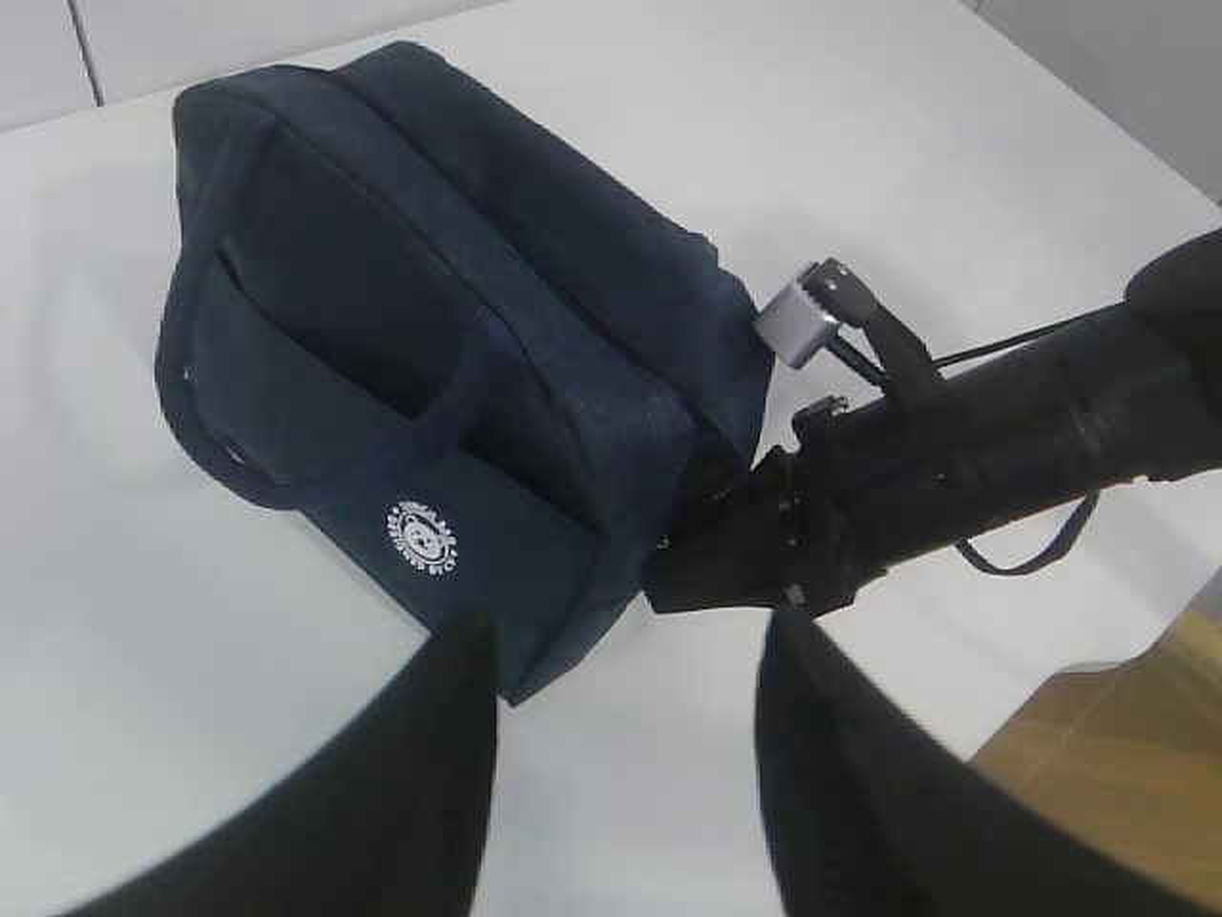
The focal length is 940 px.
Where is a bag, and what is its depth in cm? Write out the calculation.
Position in the image: (443, 344)
Opposite edges: (178, 147), (671, 518)
Apparent size = √((671 - 178)² + (518 - 147)²) = 617 px
Actual size ≈ 21.4 cm
Depth = focal length · actual size / apparent size = 940 · 21.4 / 617 = 32.6 cm
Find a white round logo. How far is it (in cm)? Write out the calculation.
Position in the image: (422, 535)
Opposite edges: (393, 508), (454, 568)
Apparent size = √((454 - 393)² + (568 - 508)²) = 86 px
Actual size ≈ 3.2 cm
Depth = focal length · actual size / apparent size = 940 · 3.2 / 86 = 35.0 cm
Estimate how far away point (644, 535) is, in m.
0.31
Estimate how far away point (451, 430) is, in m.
0.30
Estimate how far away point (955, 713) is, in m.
0.46
